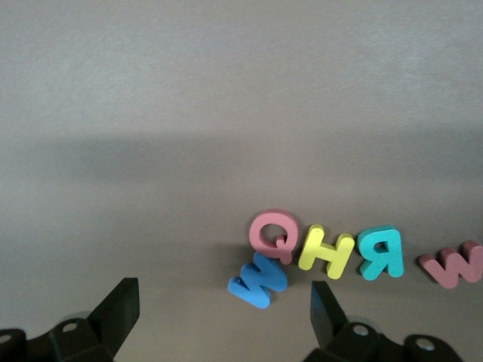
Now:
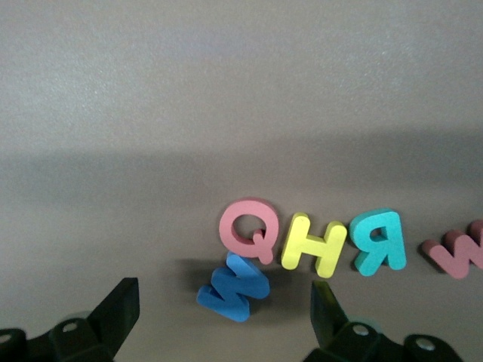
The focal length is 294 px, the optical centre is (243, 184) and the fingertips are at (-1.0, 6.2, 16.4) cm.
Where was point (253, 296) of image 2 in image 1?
[274, 289]
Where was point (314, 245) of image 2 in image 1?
[326, 252]
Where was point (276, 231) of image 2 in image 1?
[296, 238]
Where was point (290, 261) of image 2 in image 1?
[306, 263]
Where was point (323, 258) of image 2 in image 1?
[333, 263]
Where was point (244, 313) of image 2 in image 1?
[266, 302]
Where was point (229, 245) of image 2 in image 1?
[256, 247]
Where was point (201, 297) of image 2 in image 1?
[231, 286]
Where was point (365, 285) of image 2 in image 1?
[368, 287]
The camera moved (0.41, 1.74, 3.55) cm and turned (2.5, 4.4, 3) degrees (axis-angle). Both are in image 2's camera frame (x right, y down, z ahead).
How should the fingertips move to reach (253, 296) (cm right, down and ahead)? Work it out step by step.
In image 1: (274, 289)
Lens distortion: small
Corrected for the turn = (274, 289) rotated by (-2.5, -4.4, -3) degrees = (257, 302)
Shift in y = 302 - 296 = 6 px, too small to triangulate
Depth ≈ 16.6 cm
Right of the camera = (x - centre x) × depth / focal length = (253 - 243) × 16.6 / 294 = 0.6 cm
Down from the camera = (y - centre y) × depth / focal length = (296 - 184) × 16.6 / 294 = 6.3 cm
Offset = (right, down, depth) - fingertips = (0.6, 6.3, 16.6) - (-1.0, 6.2, 16.4) = (1.6, 0.1, 0.2) cm
If I closed now, would that point be between the fingertips? yes
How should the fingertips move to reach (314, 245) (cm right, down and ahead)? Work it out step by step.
In image 1: (326, 252)
Lens distortion: small
Corrected for the turn = (326, 252) rotated by (-2.5, -4.4, -3) degrees = (307, 260)
Shift in y = 260 - 245 = 15 px
Pixels from centre = 260 - 184 = 76 px
Depth = (focal length × move down - pixels from centre × move ahead) / shift = (294 × 1.74 - 76 × 3.55) / 15 = (511.56 - 269.8) / 15 = 241.76 / 15 = 16.1 cm
Right of the camera = (x - centre x) × depth / focal length = (314 - 243) × 16.1 / 294 = 3.9 cm
Down from the camera = (y - centre y) × depth / focal length = (245 - 184) × 16.1 / 294 = 3.3 cm
Offset = (right, down, depth) - fingertips = (3.9, 3.3, 16.1) - (-1.0, 6.2, 16.4) = (4.9, -2.9, -0.3) cm
If I closed now, would that point be between the fingertips? no
